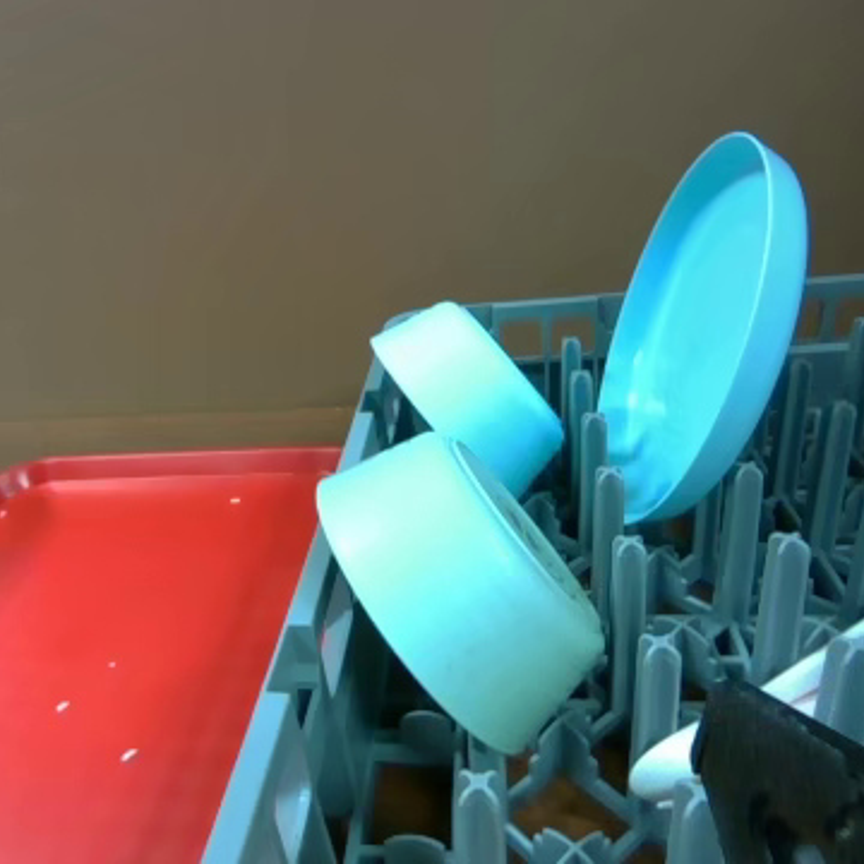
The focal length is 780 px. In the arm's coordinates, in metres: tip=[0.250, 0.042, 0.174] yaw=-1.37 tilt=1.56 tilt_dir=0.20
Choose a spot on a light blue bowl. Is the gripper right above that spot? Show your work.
Light blue bowl: at (711, 301)
Spot straight below the gripper: below the picture
Gap right in the picture: about 0.185 m
Gap up in the picture: about 0.311 m
Picture right, in the arm's axes = (cos(yaw), sin(yaw)) = (cos(-1.37), sin(-1.37)) = (0.199, -0.980)
Picture up, in the arm's axes = (-sin(yaw), cos(yaw)) = (0.980, 0.199)
Move = gap right * picture right + gap up * picture up = 0.185 * (0.199, -0.980) + 0.311 * (0.980, 0.199) = (0.342, -0.119) m
Goal = tip + move = (0.250, 0.042) + (0.342, -0.119) = (0.592, -0.077) m
Distance to move = sqrt(0.342^2 + (-0.119)^2) = 0.362 m
Lined up (within 0.02 m)? 0.362 >= 0.02, so no
